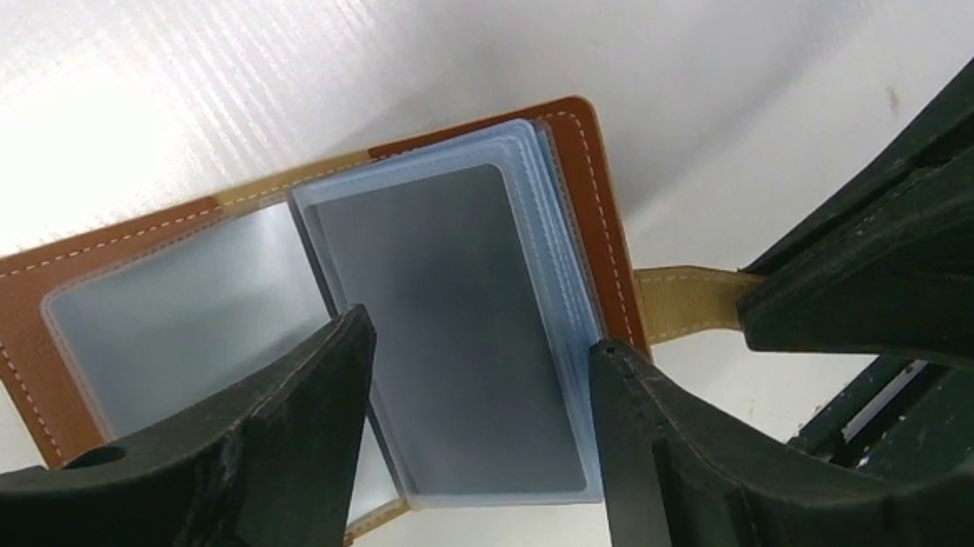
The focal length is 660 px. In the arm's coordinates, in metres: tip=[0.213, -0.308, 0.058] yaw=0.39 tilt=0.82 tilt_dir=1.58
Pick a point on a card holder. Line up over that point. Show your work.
Card holder: pixel (302, 264)
Spot straight below the gripper: (466, 345)
Error right in the image ≈ -0.035 m
Error up in the image ≈ 0.019 m
Image right, in the arm's axes = (cos(yaw), sin(yaw)) = (cos(0.39), sin(0.39)) = (0.925, 0.380)
Image up, in the arm's axes = (-sin(yaw), cos(yaw)) = (-0.380, 0.925)
Move = error right * image right + error up * image up = -0.035 * (0.925, 0.380) + 0.019 * (-0.380, 0.925) = (-0.040, 0.004) m
Goal = tip + move = (0.213, -0.308) + (-0.040, 0.004) = (0.173, -0.304) m
Distance to move = sqrt((-0.040)^2 + 0.004^2) = 0.040 m
Lined up before moving (within 0.02 m)? 0.040 >= 0.02, so no
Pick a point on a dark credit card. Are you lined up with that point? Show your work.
Dark credit card: pixel (444, 314)
Spot straight below the gripper: (466, 345)
Error right in the image ≈ -0.005 m
Error up in the image ≈ 0.007 m
Image right, in the arm's axes = (cos(yaw), sin(yaw)) = (cos(0.39), sin(0.39)) = (0.925, 0.380)
Image up, in the arm's axes = (-sin(yaw), cos(yaw)) = (-0.380, 0.925)
Move = error right * image right + error up * image up = -0.005 * (0.925, 0.380) + 0.007 * (-0.380, 0.925) = (-0.007, 0.005) m
Goal = tip + move = (0.213, -0.308) + (-0.007, 0.005) = (0.206, -0.303) m
Distance to move = sqrt((-0.007)^2 + 0.005^2) = 0.009 m
Lined up (within 0.02 m)? 0.009 < 0.02, so yes
